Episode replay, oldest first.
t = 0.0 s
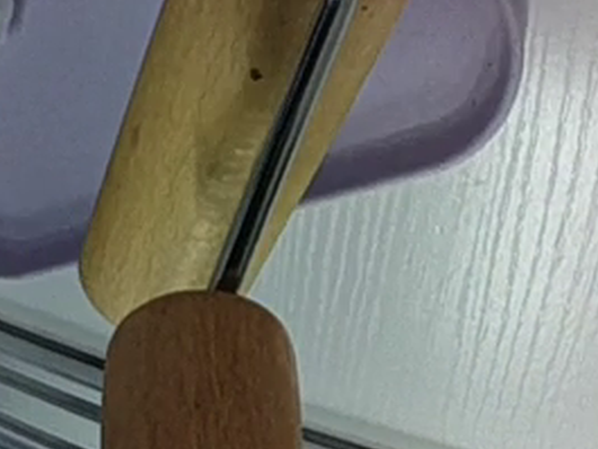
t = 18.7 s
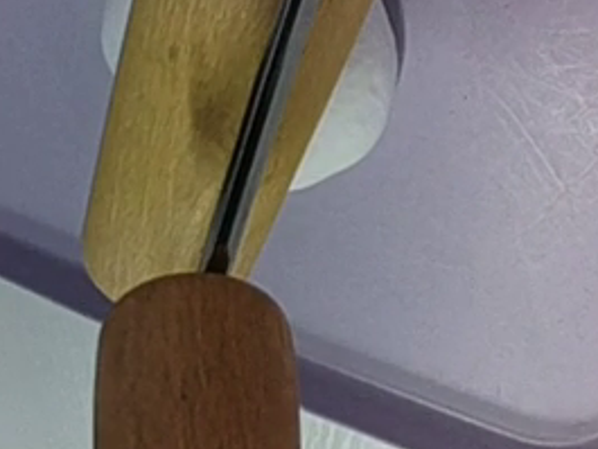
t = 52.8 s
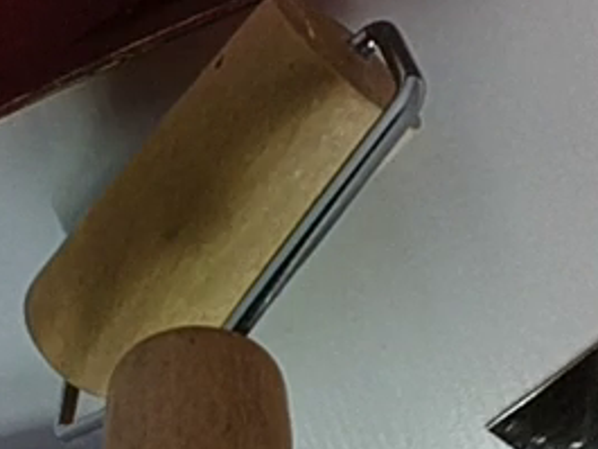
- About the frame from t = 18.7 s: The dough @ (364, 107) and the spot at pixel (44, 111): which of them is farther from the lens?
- The spot at pixel (44, 111) is the more distant one.
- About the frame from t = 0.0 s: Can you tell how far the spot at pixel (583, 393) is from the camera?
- Roughly 8.9 inches from the viewpoint.
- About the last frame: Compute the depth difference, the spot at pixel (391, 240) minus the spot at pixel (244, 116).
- Around 1.7 inches deeper.
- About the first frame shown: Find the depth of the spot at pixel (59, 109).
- 9.6 inches or so.
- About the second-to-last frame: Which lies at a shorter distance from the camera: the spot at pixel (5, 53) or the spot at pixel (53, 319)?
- Looks like the spot at pixel (5, 53).
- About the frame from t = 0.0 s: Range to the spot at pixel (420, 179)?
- Looks like 8.4 inches.
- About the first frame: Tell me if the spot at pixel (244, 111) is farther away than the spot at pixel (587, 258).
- No
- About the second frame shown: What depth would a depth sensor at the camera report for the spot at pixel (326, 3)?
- Estimated at 4.5 inches.
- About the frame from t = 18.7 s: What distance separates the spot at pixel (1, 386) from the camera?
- 12.6 inches, roughly.
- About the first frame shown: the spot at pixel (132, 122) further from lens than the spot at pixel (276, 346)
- Yes
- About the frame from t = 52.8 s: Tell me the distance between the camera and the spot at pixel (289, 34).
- Depth: 5.5 inches.
